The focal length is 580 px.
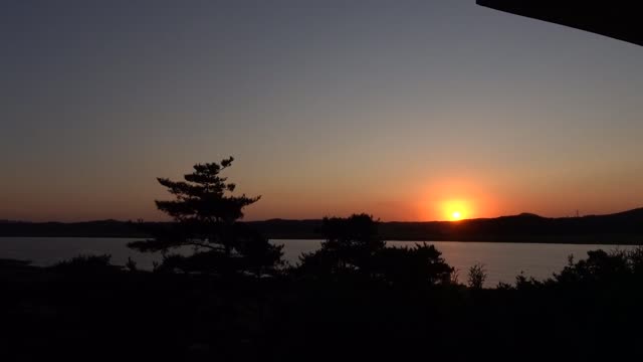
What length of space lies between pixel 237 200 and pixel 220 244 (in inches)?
130

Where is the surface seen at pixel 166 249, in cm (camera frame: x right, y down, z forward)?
(-1016, 450, 3781)

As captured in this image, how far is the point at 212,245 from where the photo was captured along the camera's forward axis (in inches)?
1545

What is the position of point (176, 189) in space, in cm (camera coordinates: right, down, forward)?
(-969, 57, 3856)

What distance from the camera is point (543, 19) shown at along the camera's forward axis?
10.6 feet

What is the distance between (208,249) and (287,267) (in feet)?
19.7

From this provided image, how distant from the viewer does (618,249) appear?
2138 cm

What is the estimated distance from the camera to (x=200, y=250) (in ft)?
127

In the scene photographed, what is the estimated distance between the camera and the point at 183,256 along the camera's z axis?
3747 cm

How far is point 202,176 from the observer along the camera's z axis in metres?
38.6

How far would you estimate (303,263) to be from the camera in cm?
3541

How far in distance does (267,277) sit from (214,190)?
6.84 metres

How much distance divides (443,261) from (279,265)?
10.6 m

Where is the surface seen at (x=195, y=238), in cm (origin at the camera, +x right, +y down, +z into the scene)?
(-835, 382, 3825)

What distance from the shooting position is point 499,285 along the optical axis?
8062 mm

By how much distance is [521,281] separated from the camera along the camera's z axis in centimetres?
755
